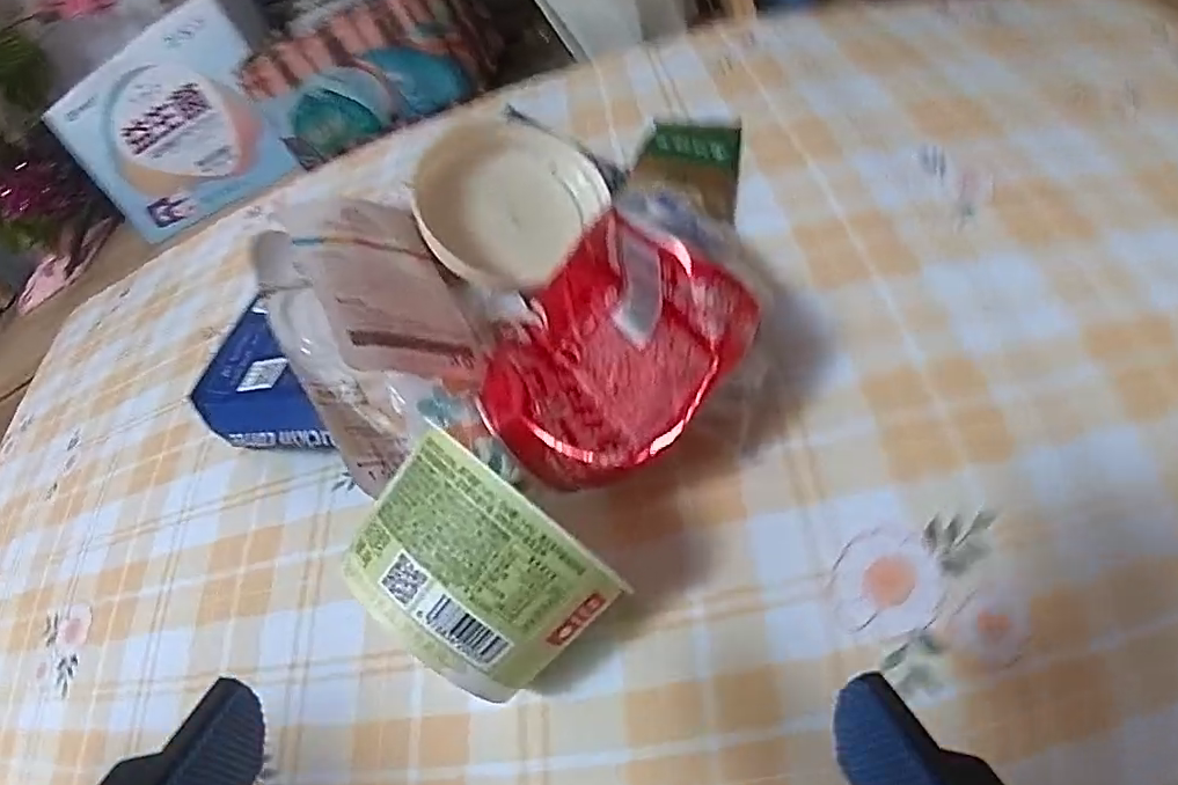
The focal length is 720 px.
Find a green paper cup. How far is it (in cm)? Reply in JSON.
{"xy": [483, 573], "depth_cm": 19.0}
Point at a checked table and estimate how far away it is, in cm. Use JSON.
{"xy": [1074, 394], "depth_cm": 22.0}
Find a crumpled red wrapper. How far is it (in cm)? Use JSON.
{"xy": [622, 371], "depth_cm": 24.3}
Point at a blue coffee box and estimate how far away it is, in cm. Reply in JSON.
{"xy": [257, 405], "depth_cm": 32.7}
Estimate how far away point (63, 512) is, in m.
0.43
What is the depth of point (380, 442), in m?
0.27
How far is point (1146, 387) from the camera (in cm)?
20.8
